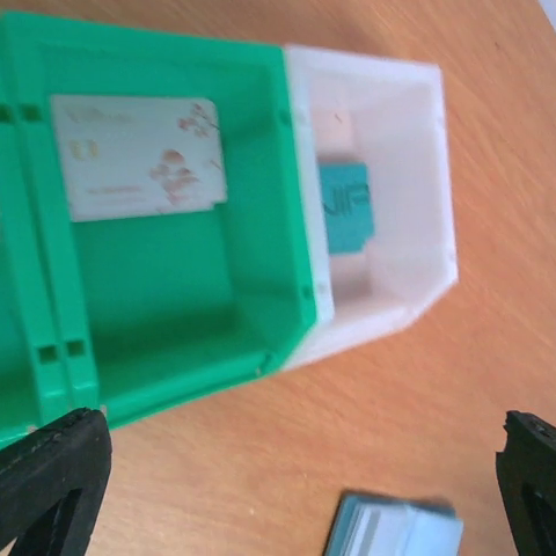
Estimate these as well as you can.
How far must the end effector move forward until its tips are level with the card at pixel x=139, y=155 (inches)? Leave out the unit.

6.9

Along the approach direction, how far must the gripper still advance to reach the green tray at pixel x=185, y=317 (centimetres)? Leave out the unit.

16.8

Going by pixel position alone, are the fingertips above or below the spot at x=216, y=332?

below

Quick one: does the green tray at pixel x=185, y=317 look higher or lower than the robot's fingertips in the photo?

higher

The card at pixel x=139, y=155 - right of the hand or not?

no

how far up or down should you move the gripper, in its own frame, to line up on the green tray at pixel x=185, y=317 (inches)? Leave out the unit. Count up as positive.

-2.9

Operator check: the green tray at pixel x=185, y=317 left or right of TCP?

left

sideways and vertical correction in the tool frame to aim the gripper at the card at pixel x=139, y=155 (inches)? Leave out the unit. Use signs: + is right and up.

(-3.5, 0.9)

